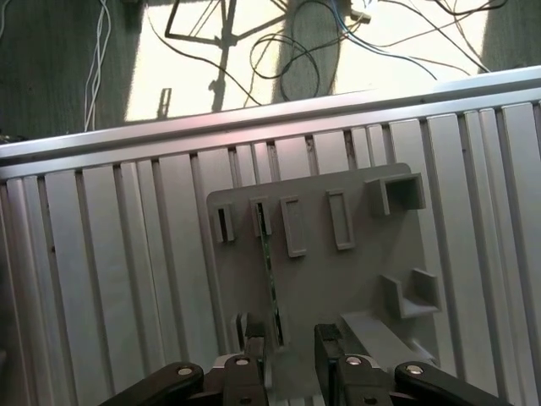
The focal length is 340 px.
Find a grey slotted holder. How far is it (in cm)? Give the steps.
Pixel: (354, 279)
Edge pixels: (222, 299), (426, 269)
Apparent span = sqrt((426 - 222)**2 + (299 - 269)**2) = 206 px
Real span ~ 20.6 cm
Depth = focal length * real span / apparent span = 340 * 20.6 / 206 = 34.0 cm
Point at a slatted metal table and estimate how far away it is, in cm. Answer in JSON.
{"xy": [110, 255], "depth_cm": 34.0}
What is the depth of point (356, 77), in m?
1.186
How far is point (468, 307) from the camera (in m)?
0.339
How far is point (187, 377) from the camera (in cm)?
10.0
